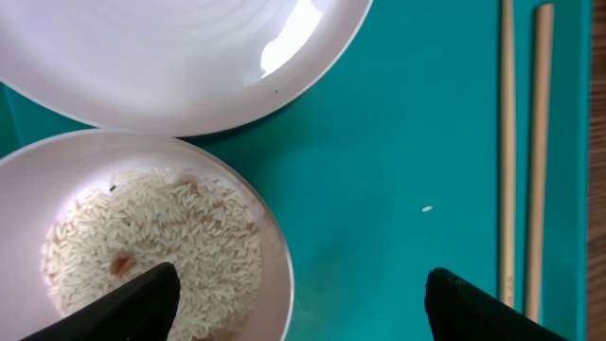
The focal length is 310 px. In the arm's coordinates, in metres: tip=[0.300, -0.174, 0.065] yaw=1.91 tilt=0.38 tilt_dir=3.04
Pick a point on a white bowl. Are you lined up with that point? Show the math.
White bowl: pixel (68, 162)
Going straight down, the gripper lands at: (287, 241)
Offset right in the image ≈ -0.084 m
Offset up in the image ≈ 0.034 m
Image right, in the arm's axes = (cos(yaw), sin(yaw)) = (cos(1.91), sin(1.91)) = (-0.333, 0.943)
Image up, in the arm's axes = (-sin(yaw), cos(yaw)) = (-0.943, -0.333)
Move = offset right · image right + offset up · image up = -0.084 · (-0.333, 0.943) + 0.034 · (-0.943, -0.333) = (-0.004, -0.091) m
Goal = tip + move = (0.300, -0.174) + (-0.004, -0.091) = (0.296, -0.265) m
Distance to move = √((-0.004)² + (-0.091)²) = 0.091 m
Lined up (within 0.02 m)? 0.091 ≥ 0.02, so no
